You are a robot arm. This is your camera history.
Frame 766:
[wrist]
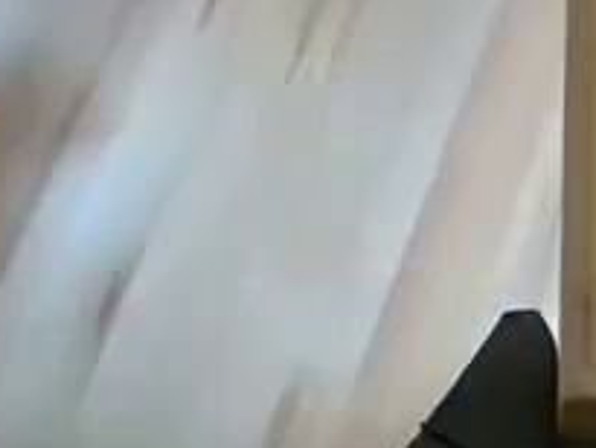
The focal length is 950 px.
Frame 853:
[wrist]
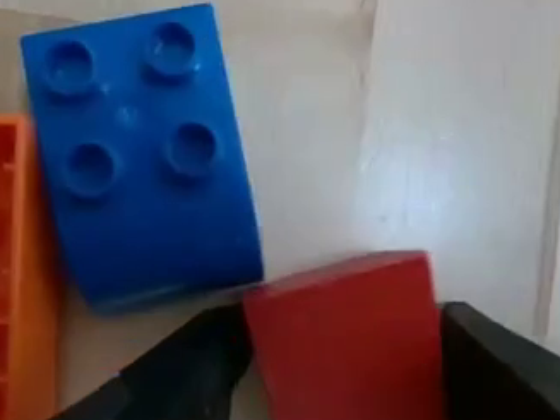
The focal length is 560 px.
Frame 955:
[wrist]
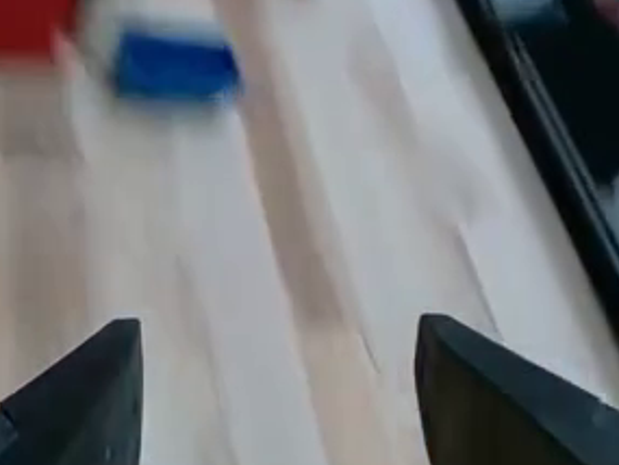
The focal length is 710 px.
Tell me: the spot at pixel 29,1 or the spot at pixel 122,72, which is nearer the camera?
spot at pixel 29,1
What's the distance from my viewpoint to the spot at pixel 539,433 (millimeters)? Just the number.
73
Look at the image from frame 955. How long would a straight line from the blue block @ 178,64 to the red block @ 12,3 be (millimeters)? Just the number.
171
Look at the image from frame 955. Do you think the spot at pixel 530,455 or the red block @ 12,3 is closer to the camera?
spot at pixel 530,455
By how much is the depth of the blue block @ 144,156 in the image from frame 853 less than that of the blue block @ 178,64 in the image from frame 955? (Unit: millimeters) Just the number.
268
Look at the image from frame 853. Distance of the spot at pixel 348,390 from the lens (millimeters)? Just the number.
91
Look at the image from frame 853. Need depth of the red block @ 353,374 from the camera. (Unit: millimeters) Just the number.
90
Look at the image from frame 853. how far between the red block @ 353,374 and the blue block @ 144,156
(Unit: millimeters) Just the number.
48
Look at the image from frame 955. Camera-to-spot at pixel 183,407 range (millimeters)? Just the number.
285
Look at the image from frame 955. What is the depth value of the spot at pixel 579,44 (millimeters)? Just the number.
2117
